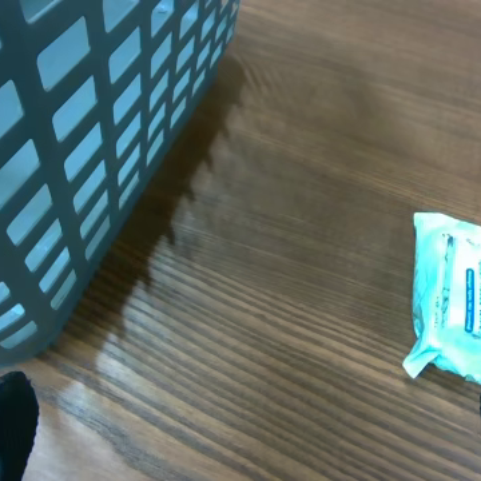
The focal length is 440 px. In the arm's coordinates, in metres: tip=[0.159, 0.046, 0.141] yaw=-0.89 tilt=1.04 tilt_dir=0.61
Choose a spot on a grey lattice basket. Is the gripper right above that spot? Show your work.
Grey lattice basket: at (15, 102)
Going straight down, the gripper lands at: (221, 468)
Offset right in the image ≈ -0.074 m
Offset up in the image ≈ 0.079 m
Image right, in the arm's axes = (cos(yaw), sin(yaw)) = (cos(-0.89), sin(-0.89)) = (0.629, -0.777)
Image up, in the arm's axes = (-sin(yaw), cos(yaw)) = (0.777, 0.629)
Move = offset right × image right + offset up × image up = -0.074 × (0.629, -0.777) + 0.079 × (0.777, 0.629) = (0.015, 0.107) m
Goal = tip + move = (0.159, 0.046) + (0.015, 0.107) = (0.174, 0.153) m
Length of the move = √(0.015² + 0.107²) = 0.108 m
Lined up (within 0.02 m)? 0.108 ≥ 0.02, so no
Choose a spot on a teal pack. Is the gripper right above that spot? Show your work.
Teal pack: at (472, 261)
Going straight down, the gripper lands at: (221, 468)
Offset right in the image ≈ 0.153 m
Offset up in the image ≈ 0.118 m
Image right, in the arm's axes = (cos(yaw), sin(yaw)) = (cos(-0.89), sin(-0.89)) = (0.629, -0.777)
Image up, in the arm's axes = (-sin(yaw), cos(yaw)) = (0.777, 0.629)
Move = offset right × image right + offset up × image up = 0.153 × (0.629, -0.777) + 0.118 × (0.777, 0.629) = (0.188, -0.045) m
Goal = tip + move = (0.159, 0.046) + (0.188, -0.045) = (0.347, 0.001) m
Length of the move = √(0.188² + (-0.045)²) = 0.193 m
Lined up (within 0.02 m)? 0.193 ≥ 0.02, so no
